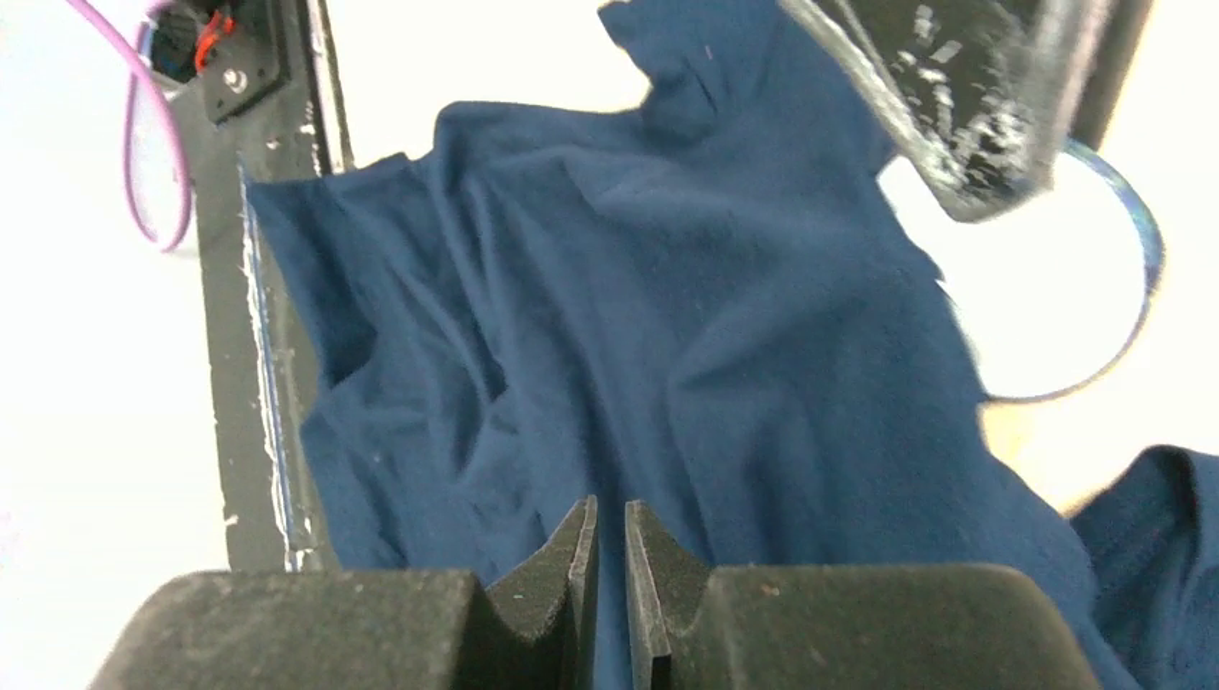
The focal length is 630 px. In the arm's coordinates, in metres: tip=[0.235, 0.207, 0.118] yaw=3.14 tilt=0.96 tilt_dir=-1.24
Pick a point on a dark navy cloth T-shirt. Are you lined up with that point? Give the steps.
Dark navy cloth T-shirt: pixel (624, 309)
Going straight down, the gripper lands at: (711, 485)
Offset right in the image ≈ -0.039 m
Offset up in the image ≈ 0.070 m
Image right, in the arm's axes = (cos(yaw), sin(yaw)) = (cos(3.14), sin(3.14)) = (-1.000, 0.002)
Image up, in the arm's axes = (-sin(yaw), cos(yaw)) = (-0.002, -1.000)
Move = offset right × image right + offset up × image up = -0.039 × (-1.000, 0.002) + 0.070 × (-0.002, -1.000) = (0.039, -0.070) m
Target = tip + move = (0.235, 0.207) + (0.039, -0.070) = (0.274, 0.137) m
Length of the move = √(0.039² + (-0.070)²) = 0.080 m
Lined up (within 0.02 m)? 0.080 ≥ 0.02, so no
